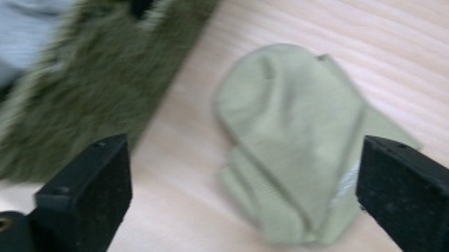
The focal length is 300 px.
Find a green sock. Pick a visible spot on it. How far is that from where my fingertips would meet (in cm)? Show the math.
Where the fingertips would meet: at (241, 151), depth: about 11.2 cm
Green sock: at (292, 139), depth: about 20.9 cm
Ahead = object depth - fingertip depth = 20.9 - 11.2 = 9.7 cm
Right of the fingertips: about 4.3 cm
Down from the fingertips: about -0.2 cm
Total distance = sqrt(ahead^2 + right^2 + down^2) = sqrt(9.7^2 + 4.3^2 + (-0.2)^2) = 10.6 cm
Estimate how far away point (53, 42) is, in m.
0.110
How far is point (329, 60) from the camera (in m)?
0.214
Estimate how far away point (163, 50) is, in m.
0.186
